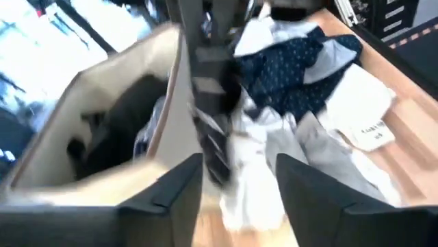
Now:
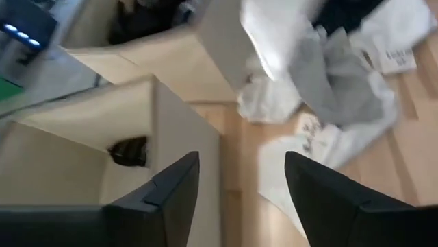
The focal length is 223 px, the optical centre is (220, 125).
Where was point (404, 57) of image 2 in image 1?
[379, 130]
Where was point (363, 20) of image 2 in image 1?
[325, 101]
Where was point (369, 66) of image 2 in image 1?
[348, 145]
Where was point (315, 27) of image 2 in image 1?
[283, 116]
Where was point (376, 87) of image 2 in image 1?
[364, 168]
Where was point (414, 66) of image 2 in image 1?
[392, 138]
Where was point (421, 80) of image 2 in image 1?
[406, 151]
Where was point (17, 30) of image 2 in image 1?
out of view
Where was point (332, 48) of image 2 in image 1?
[306, 132]
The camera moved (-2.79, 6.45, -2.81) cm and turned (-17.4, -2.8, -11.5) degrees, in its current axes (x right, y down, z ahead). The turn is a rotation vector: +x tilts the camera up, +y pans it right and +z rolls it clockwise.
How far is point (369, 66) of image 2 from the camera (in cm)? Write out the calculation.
In image 1: (348, 145)
Lens distortion: small
Corrected for the turn = (348, 145) rotated by (17.4, 2.8, 11.5) degrees = (363, 104)
Parallax in y = 104 - 66 = 38 px
Pixels from centre = 104 - 125 = -21 px
Depth = (focal length · move down - pixels from centre · move ahead) / parallax = (223 · 6.45 - (-21) · (-2.81)) / 38 = (1438.35 - 59.01) / 38 = 1379.34 / 38 = 36.3 cm
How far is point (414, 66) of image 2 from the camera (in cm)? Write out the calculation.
In image 1: (392, 138)
Lens distortion: small
Corrected for the turn = (392, 138) rotated by (17.4, 2.8, 11.5) degrees = (411, 106)
Parallax in y = 106 - 66 = 40 px
Pixels from centre = 106 - 125 = -19 px
Depth = (focal length · move down - pixels from centre · move ahead) / parallax = (223 · 6.45 - (-19) · (-2.81)) / 40 = (1438.35 - 53.39) / 40 = 1384.96 / 40 = 34.6 cm
